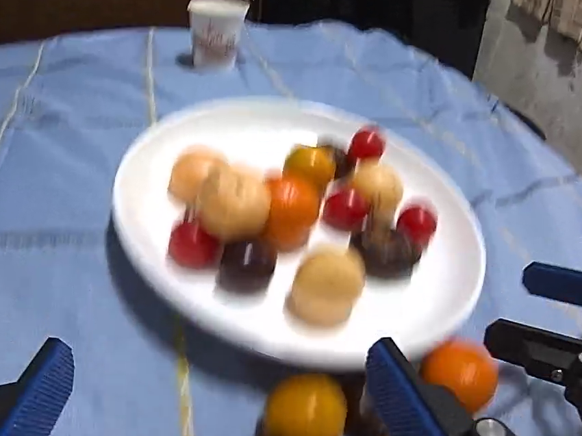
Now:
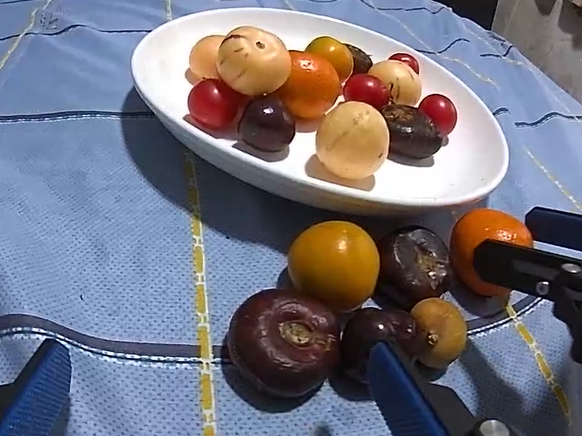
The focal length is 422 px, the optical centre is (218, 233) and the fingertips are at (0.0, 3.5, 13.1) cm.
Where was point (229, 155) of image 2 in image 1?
[210, 315]
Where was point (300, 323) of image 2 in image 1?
out of view
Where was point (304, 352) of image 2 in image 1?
out of view
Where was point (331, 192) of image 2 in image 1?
[305, 351]
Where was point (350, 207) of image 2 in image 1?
[322, 362]
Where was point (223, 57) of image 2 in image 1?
[201, 205]
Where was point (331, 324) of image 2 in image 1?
out of view
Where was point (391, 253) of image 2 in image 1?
[356, 403]
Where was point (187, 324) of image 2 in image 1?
out of view
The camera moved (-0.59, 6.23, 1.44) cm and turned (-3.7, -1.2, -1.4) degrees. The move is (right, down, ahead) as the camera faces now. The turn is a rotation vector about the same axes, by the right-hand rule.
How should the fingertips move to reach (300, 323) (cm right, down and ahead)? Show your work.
Same point in image 1: out of view, so can't triangulate
Estimated depth ≈ 14.8 cm
Right of the camera = (x - centre x) × depth / focal length = (300 - 218) × 14.8 / 422 = 2.9 cm
Down from the camera = (y - centre y) × depth / focal length = (323 - 233) × 14.8 / 422 = 3.2 cm
From the fingertips = (right, down, depth) - fingertips = (2.9, 3.2, 14.8) - (0.0, 3.5, 13.1) = (2.9, -0.3, 1.7) cm
Between the fingers? no
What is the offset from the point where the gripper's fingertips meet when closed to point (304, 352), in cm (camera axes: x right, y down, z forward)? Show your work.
Same point in image 1: out of view, so can't triangulate
Estimated depth ≈ 14.0 cm
Right of the camera ≈ 3.0 cm
Down from the camera ≈ 4.1 cm
From the fingertips = (right, down, depth) - fingertips = (3.0, 4.1, 14.0) - (0.0, 3.5, 13.1) = (3.0, 0.6, 0.9) cm
Between the fingers? maybe
